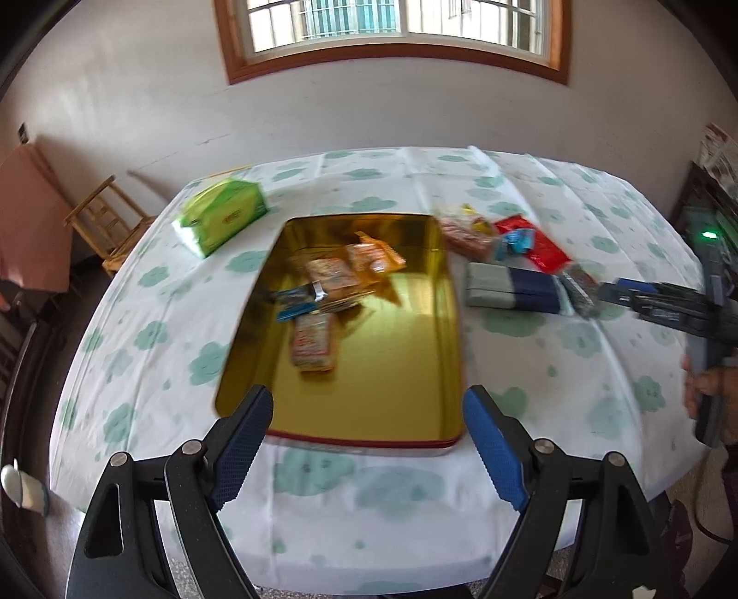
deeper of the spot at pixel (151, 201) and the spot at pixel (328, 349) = the spot at pixel (151, 201)
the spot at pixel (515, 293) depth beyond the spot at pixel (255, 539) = 11.0 cm
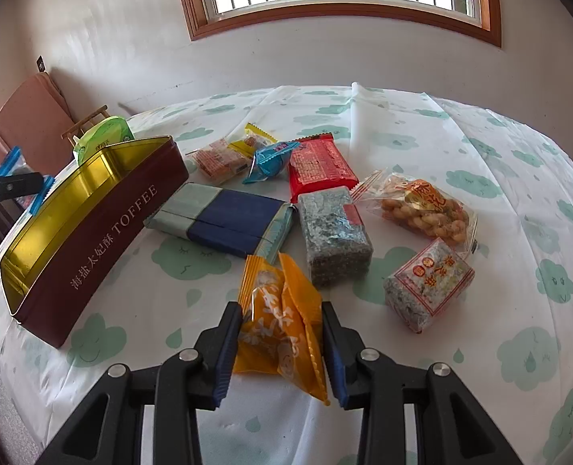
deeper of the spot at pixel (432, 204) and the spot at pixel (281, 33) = the spot at pixel (281, 33)
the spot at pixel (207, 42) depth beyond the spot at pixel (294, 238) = 77.9 cm
